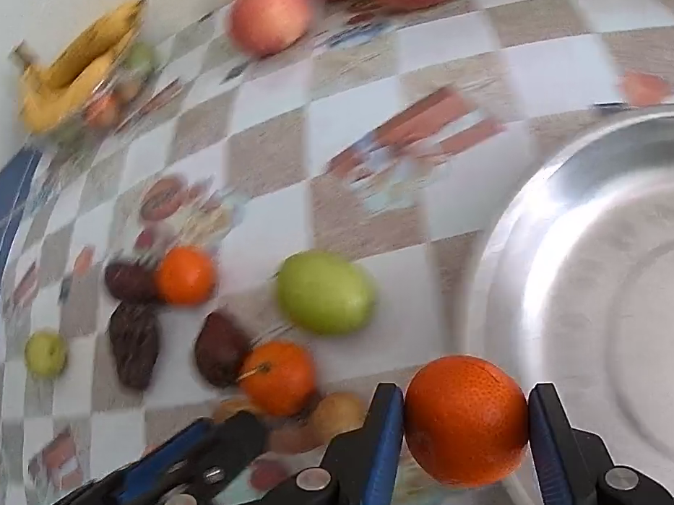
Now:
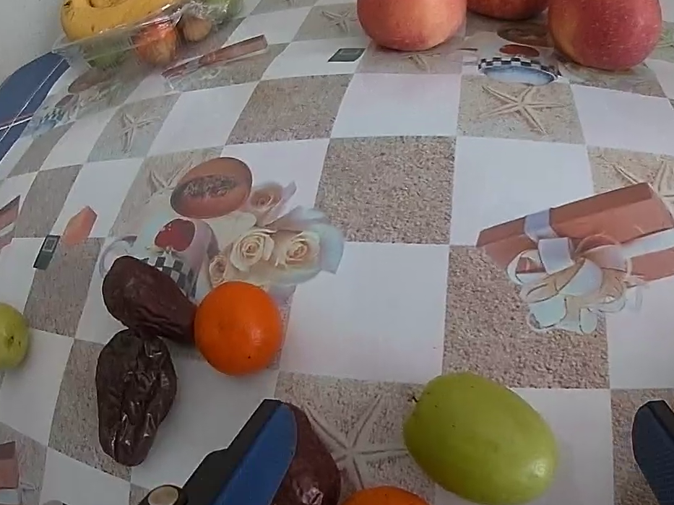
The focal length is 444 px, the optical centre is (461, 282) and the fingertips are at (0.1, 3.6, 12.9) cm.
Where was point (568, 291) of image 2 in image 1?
[392, 182]
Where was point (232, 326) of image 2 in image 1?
[177, 272]
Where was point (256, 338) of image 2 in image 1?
[193, 275]
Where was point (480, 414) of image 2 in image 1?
[302, 269]
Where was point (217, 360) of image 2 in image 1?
[174, 298]
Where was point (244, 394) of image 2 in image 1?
[201, 318]
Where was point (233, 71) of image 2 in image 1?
[163, 113]
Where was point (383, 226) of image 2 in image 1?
[268, 182]
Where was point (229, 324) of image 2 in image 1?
[175, 272]
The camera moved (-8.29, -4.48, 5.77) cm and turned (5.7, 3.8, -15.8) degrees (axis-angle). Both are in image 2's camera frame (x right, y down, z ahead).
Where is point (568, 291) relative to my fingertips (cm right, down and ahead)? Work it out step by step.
Match in image 1: (392, 182)
Lens distortion: small
Without the rotation = (392, 182) rotated by (-5.7, -3.8, 15.8) degrees = (387, 207)
Disparity in x = 387 - 568 = -181 px
Pixels from centre = 387 - 461 = -74 px
Depth = (focal length · move right - pixels from centre · move ahead) / disparity = (444 · (-8.29) - (-74) · 5.77) / (-181) = (-3680.76 - (-426.98)) / (-181) = -3253.78 / (-181) = 18.0 cm
Right of the camera = (x - centre x) · depth / focal length = (568 - 461) · 18.0 / 444 = 4.3 cm
Down from the camera = (y - centre y) · depth / focal length = (291 - 282) · 18.0 / 444 = 0.4 cm
From the fingertips = (right, down, depth) - fingertips = (4.3, 0.4, 18.0) - (0.1, 3.6, 12.9) = (4.2, -3.2, 5.1) cm
If I closed now, would that point be between the fingertips? no
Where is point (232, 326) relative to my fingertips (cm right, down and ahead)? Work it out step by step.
Match in image 1: (177, 272)
Lens distortion: too large to triangulate
Depth ≈ 14.0 cm
Right of the camera ≈ -8.0 cm
Down from the camera ≈ 1.5 cm
From the fingertips = (right, down, depth) - fingertips = (-8.0, 1.5, 14.0) - (0.1, 3.6, 12.9) = (-8.1, -2.1, 1.1) cm
If I closed now, would that point be between the fingertips? no
